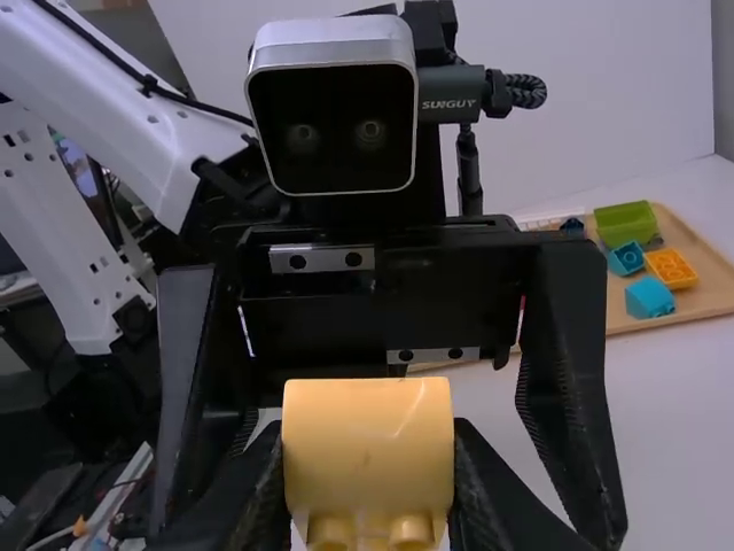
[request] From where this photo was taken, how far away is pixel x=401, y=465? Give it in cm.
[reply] about 8 cm
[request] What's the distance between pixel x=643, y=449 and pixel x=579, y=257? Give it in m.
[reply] about 0.29 m
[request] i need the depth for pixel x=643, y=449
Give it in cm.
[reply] about 34 cm
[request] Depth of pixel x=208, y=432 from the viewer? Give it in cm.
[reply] about 12 cm
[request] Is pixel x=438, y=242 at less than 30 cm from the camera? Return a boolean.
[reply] true
